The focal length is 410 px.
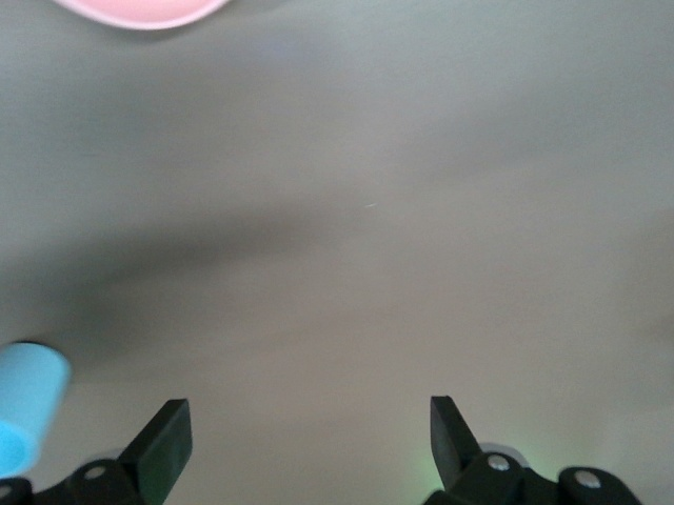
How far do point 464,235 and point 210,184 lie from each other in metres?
0.215

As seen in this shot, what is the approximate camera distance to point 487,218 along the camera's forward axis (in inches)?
13.66

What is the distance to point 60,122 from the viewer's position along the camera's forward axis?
273mm

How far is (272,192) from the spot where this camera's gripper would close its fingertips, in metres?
0.190

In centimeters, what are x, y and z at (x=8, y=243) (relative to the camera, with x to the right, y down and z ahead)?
(-25.7, -0.8, 31.4)

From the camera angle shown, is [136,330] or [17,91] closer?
[17,91]

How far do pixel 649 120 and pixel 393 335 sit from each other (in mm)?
280

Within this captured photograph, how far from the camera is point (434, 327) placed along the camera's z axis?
40.6 centimetres

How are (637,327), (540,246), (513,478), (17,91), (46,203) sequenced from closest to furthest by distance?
(513,478) < (17,91) < (46,203) < (540,246) < (637,327)

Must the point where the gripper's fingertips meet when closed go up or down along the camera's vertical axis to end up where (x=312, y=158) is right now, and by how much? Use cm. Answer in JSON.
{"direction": "up", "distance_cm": 13.1}

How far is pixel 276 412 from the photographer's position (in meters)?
0.446

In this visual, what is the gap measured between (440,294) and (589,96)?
0.199m

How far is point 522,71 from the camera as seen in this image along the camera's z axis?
11.33 inches

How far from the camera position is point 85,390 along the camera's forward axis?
1.316ft

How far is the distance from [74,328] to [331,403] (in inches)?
10.34

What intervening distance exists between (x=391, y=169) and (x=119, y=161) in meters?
0.200

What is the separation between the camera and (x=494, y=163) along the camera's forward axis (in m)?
0.322

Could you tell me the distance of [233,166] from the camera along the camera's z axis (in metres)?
0.302

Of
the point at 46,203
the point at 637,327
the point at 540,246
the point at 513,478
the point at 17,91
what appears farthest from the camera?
the point at 637,327

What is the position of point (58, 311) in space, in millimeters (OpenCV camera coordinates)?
(-244, 50, 350)

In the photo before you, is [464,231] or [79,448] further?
[79,448]

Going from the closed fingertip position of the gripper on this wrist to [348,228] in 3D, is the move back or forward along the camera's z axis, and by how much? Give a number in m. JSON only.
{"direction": "forward", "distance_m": 0.175}

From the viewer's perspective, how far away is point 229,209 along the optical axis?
1.045ft

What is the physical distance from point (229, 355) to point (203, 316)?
0.172 feet

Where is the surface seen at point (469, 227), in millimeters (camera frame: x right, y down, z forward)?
(111, -23, 350)

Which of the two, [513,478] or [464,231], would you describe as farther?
[464,231]

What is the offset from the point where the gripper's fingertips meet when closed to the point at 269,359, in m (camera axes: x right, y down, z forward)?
(-0.059, 0.045, 0.241)
